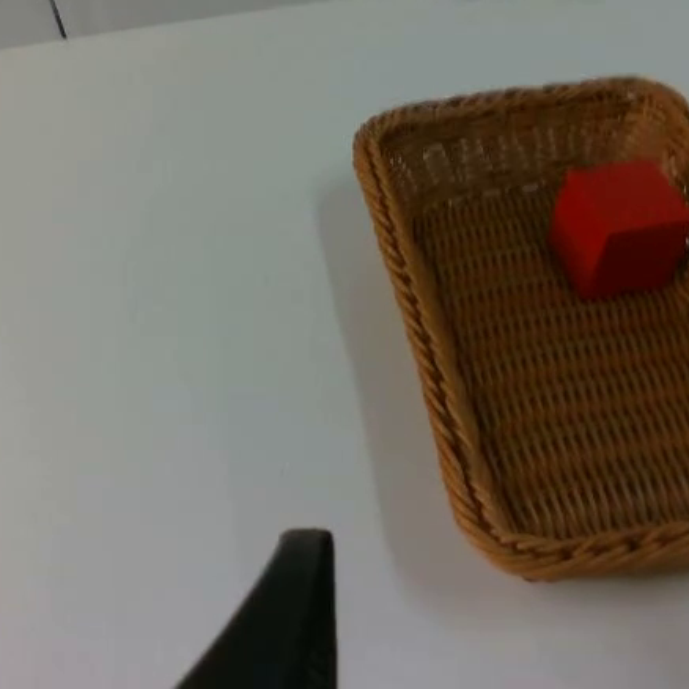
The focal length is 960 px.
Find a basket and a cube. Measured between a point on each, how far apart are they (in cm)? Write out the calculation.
Basket: pixel (401, 296), depth: about 44.8 cm
Cube: pixel (620, 227), depth: about 47.0 cm
Offset in the image plane: about 11.2 cm
Depth offset = 47.0 - 44.8 = 2.2 cm
Distance = sqrt(offset in the image plane^2 + depth offset^2) = sqrt(11.2^2 + 2.2^2) = 11.4 cm
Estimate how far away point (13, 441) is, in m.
0.48
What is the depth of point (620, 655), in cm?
39.9
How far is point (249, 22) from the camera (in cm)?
73.4
